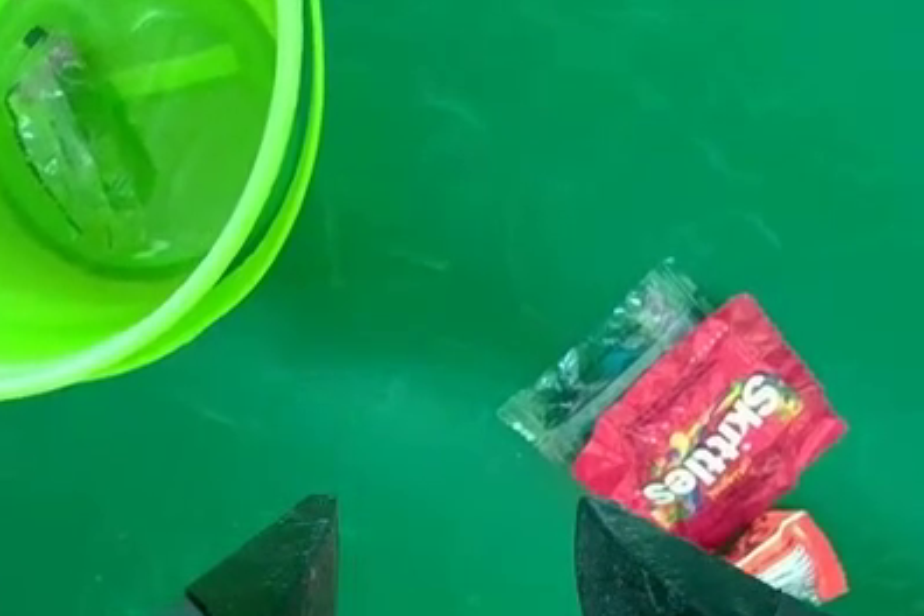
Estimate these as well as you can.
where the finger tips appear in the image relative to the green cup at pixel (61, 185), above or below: Below
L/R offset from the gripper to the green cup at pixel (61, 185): Left by 5 inches
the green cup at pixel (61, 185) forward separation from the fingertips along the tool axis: 6 inches
